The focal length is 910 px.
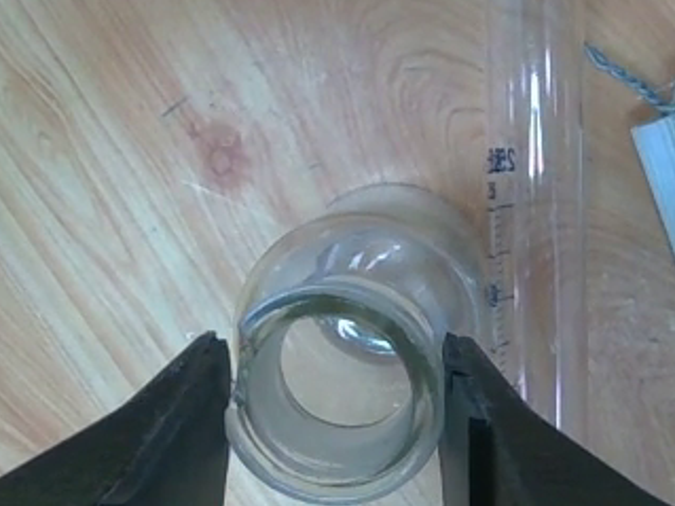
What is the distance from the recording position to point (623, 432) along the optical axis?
0.21 m

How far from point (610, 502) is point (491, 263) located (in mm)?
131

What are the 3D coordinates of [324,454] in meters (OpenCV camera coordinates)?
(-0.002, 0.031, 0.142)

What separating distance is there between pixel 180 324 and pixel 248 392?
0.09m

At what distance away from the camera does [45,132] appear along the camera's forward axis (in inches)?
8.61

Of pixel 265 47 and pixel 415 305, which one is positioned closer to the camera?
pixel 415 305

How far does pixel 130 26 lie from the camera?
21.0cm

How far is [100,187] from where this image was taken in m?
0.22

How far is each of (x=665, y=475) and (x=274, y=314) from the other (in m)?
0.12

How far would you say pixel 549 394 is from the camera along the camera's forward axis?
0.21 metres

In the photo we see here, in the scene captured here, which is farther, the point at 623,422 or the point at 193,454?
the point at 623,422

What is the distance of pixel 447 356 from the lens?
132 millimetres

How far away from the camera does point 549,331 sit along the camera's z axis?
8.23 inches

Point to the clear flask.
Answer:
(375, 255)

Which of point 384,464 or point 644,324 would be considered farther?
point 644,324

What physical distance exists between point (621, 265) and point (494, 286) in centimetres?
2.9

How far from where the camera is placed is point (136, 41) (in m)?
0.21

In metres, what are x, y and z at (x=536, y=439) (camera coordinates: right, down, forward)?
(0.022, 0.020, 0.098)

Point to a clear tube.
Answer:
(534, 159)
